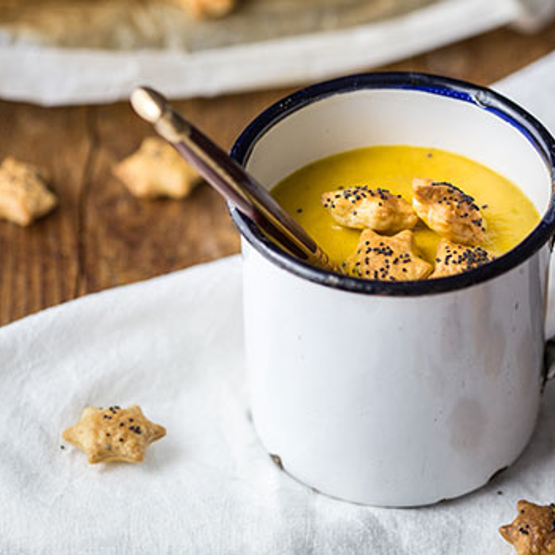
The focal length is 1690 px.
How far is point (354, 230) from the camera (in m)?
0.447
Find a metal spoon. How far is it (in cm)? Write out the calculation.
Position in the image: (227, 176)
Endpoints: (133, 89), (330, 268)
Size in the image = sqrt((330 - 133)^2 + (268 - 89)^2) = 266 px
Real size ≈ 6.4 cm
Depth = focal length * real size / size in the image = 1690 * 6.4 / 266 = 40.7 cm
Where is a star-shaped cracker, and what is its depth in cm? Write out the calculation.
Position in the image: (113, 435)
Endpoints: (62, 435), (164, 433)
Size in the image = sqrt((164 - 62)^2 + (435 - 433)^2) = 102 px
Real size ≈ 2.8 cm
Depth = focal length * real size / size in the image = 1690 * 2.8 / 102 = 46.4 cm
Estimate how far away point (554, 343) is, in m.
0.479
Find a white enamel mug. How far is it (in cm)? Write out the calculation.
Position in the image: (419, 336)
Endpoints: (365, 501), (470, 86)
Size in the image = sqrt((470 - 365)^2 + (501 - 86)^2) = 428 px
Real size ≈ 11.3 cm
Depth = focal length * real size / size in the image = 1690 * 11.3 / 428 = 44.6 cm
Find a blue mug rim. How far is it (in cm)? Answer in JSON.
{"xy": [427, 88], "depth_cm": 46.3}
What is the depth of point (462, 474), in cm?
46.5
